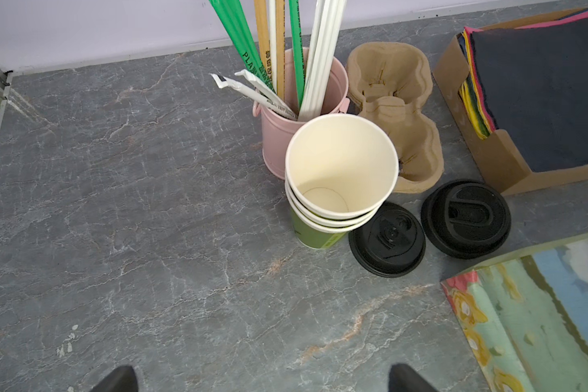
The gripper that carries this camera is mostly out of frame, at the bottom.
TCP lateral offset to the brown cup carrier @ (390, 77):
right: 19.9 cm
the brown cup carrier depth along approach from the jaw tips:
38.1 cm
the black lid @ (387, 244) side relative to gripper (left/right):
right
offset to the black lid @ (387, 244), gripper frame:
right: 15.9 cm, down: 7.3 cm, forward: 21.8 cm
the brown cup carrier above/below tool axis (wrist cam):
up: 9.3 cm
